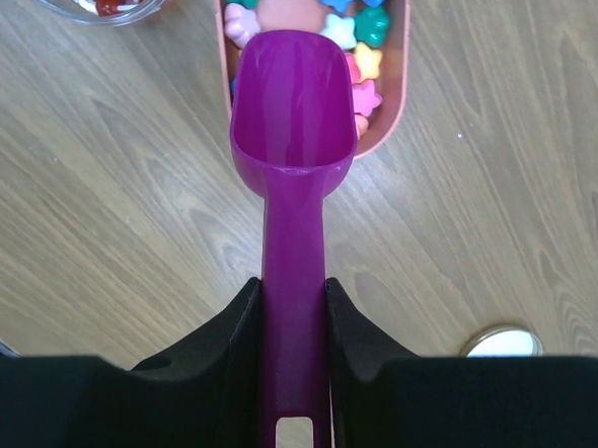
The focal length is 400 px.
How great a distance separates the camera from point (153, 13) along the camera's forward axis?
0.234 metres

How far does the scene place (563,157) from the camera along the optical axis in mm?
307

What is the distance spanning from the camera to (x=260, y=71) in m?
0.166

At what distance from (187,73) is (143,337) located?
207mm

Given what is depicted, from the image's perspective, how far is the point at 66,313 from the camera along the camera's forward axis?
30.6cm

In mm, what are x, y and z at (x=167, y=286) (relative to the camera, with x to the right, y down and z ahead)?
(-101, 48, 307)

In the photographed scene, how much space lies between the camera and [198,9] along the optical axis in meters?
0.236

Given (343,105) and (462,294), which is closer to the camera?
(343,105)

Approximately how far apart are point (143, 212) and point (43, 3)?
13.2 centimetres

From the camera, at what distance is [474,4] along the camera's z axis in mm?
254

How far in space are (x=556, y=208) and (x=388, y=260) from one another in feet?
0.491

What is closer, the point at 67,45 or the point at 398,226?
the point at 67,45

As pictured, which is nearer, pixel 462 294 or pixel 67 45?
pixel 67 45

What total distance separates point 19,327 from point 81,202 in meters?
0.119

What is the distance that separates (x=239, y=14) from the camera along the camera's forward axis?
0.731 feet

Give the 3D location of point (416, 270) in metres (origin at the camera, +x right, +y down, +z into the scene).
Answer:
(0.099, 0.039, 0.332)

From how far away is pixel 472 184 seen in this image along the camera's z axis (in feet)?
1.005

